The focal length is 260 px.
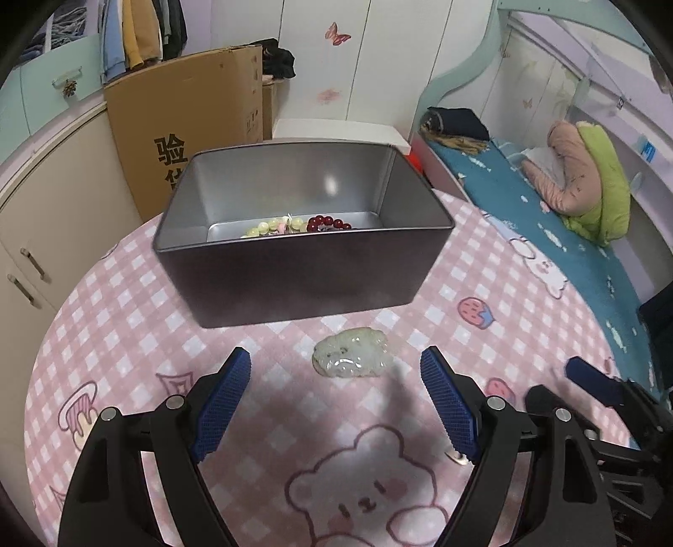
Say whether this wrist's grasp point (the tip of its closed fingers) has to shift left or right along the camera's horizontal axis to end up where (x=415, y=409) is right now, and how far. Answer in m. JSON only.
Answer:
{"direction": "right", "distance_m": 0.043}

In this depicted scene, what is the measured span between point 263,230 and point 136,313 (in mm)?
112

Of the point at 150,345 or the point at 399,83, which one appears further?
the point at 399,83

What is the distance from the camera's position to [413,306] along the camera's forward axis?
169 mm

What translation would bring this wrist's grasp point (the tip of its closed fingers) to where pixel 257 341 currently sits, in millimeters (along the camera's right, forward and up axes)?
(-46, 11, 1)

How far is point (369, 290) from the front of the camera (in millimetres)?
144

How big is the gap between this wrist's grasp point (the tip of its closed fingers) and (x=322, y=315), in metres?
0.031

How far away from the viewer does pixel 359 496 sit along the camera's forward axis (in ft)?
0.317

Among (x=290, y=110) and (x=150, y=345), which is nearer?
(x=150, y=345)

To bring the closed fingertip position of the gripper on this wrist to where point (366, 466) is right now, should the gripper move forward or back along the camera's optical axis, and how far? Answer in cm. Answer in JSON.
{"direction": "back", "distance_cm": 2.4}

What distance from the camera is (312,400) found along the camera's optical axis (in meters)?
0.126

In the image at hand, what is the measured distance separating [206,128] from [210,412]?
740 mm

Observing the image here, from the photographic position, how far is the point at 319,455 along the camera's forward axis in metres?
0.109

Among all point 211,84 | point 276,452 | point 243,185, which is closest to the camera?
point 276,452

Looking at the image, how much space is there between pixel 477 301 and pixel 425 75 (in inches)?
56.22

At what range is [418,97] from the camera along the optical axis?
1.114 m

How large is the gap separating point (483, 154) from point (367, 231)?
1458 mm

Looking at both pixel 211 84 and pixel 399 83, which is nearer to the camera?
pixel 211 84

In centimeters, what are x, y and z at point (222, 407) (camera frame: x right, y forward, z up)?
(-4.2, 7.9, -4.5)

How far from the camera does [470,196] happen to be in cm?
85.9

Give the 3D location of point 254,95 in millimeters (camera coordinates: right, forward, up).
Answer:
(-263, 632, 586)

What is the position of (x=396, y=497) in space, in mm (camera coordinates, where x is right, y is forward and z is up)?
(30, 96, -110)

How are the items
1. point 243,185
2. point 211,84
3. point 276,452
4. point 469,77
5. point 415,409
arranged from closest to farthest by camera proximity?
point 276,452
point 415,409
point 243,185
point 211,84
point 469,77

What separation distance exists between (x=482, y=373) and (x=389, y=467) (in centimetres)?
8.4

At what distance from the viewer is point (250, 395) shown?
0.123 meters

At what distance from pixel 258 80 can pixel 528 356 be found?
0.959 metres

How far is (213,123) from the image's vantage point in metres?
0.544
